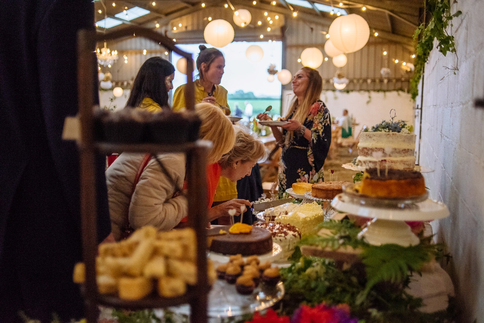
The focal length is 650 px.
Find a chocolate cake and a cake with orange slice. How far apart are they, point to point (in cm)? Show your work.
Chocolate cake: pixel (392, 183), depth ≈ 180.0 cm
Cake with orange slice: pixel (243, 240), depth ≈ 194.3 cm
Gap in the image plane ≈ 45.2 cm
Depth gap = 194.3 - 180.0 = 14.3 cm
Straight-line distance = sqrt(gap in the image plane^2 + depth gap^2) = sqrt(45.2^2 + 14.3^2) = 47.4 cm
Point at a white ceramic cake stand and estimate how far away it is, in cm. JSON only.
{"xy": [390, 217], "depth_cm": 171.4}
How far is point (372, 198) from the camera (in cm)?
178.0
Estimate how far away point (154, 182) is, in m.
2.102
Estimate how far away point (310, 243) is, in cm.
179.7
